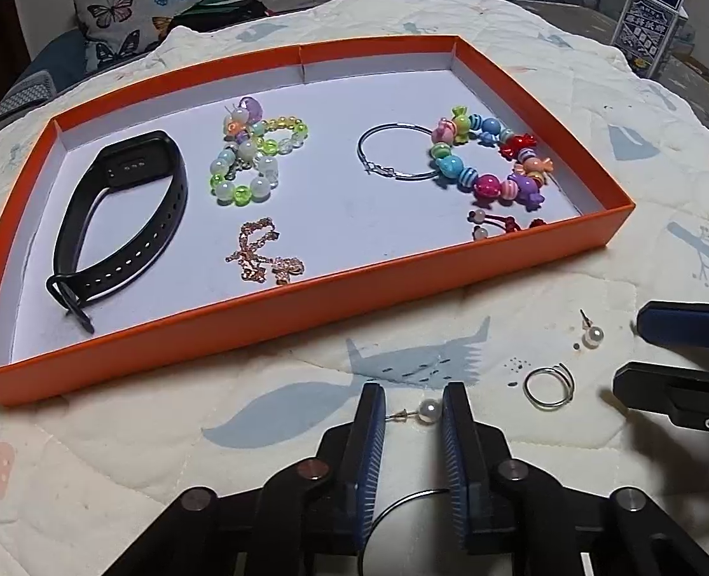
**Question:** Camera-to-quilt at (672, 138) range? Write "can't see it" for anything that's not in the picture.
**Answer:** Along the camera's viewing axis, the quilt at (672, 138) is 213 mm out.

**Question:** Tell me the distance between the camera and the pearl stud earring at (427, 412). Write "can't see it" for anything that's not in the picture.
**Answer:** The distance from the camera to the pearl stud earring at (427, 412) is 122 mm.

